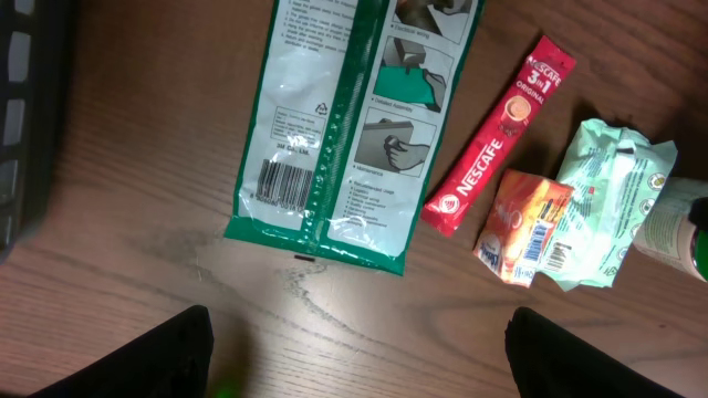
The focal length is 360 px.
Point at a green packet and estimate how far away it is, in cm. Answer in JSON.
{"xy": [365, 56], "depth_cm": 23.7}
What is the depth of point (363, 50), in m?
0.237
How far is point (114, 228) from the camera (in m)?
0.270
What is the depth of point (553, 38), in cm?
25.7
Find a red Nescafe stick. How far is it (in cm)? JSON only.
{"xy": [549, 64], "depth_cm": 25.2}
